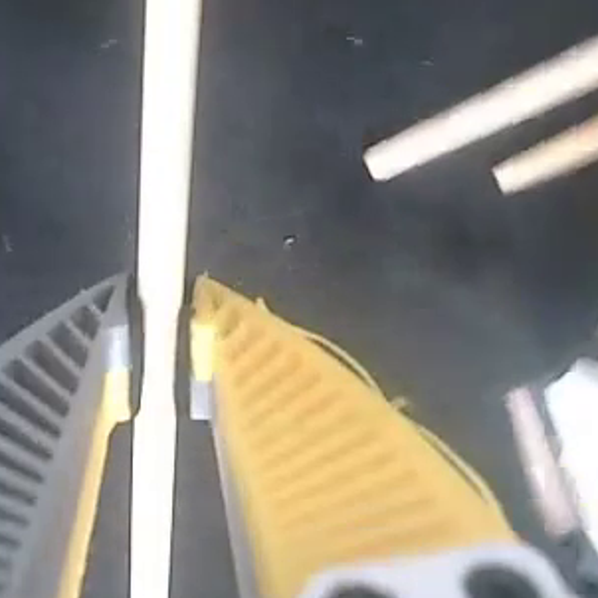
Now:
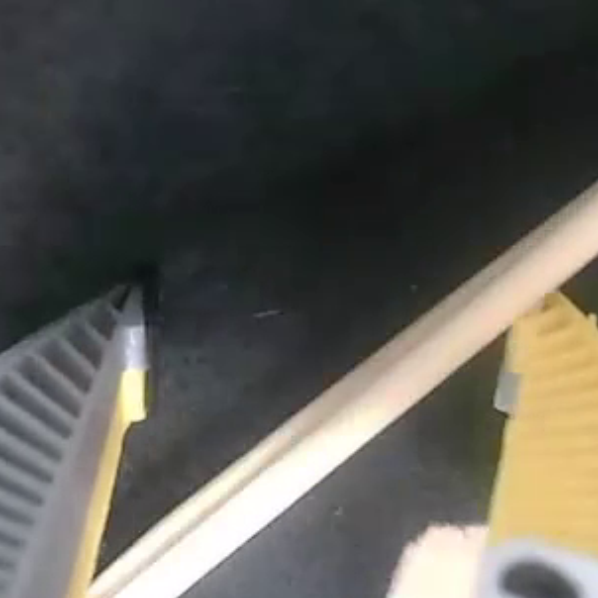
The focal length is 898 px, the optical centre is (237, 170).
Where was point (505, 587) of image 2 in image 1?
on the gripper
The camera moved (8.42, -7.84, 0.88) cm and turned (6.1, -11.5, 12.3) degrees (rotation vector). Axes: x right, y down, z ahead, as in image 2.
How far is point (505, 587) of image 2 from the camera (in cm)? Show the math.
Match in image 1: it moves with the camera, so can't triangulate
Depth by eye ≈ 7.6 cm
